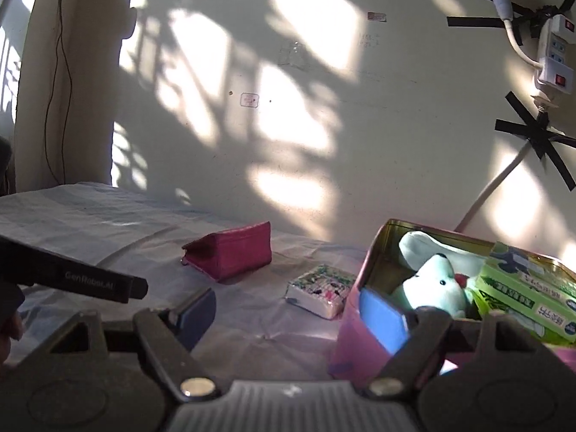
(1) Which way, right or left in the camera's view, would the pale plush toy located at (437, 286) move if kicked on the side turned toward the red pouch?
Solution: right
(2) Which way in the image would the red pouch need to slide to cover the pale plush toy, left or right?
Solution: right
